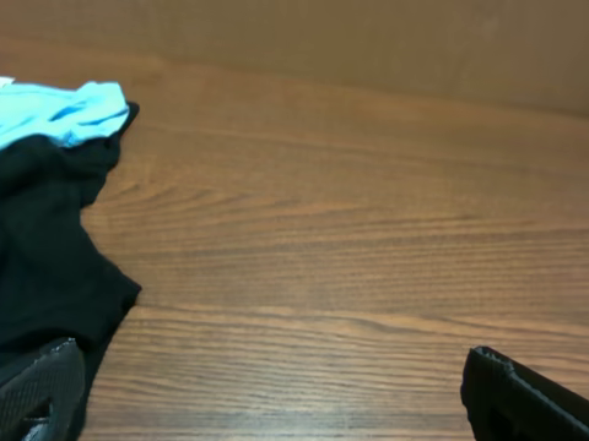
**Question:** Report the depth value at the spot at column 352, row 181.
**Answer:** 0.411 metres

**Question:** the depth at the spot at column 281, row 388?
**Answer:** 0.249 metres

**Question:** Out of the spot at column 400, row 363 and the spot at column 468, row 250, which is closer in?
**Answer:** the spot at column 400, row 363

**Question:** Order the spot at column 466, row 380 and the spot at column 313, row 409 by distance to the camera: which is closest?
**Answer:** the spot at column 466, row 380

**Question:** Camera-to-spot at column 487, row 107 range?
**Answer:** 0.605 metres

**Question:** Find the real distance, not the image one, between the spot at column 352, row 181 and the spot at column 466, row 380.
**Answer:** 0.323 metres

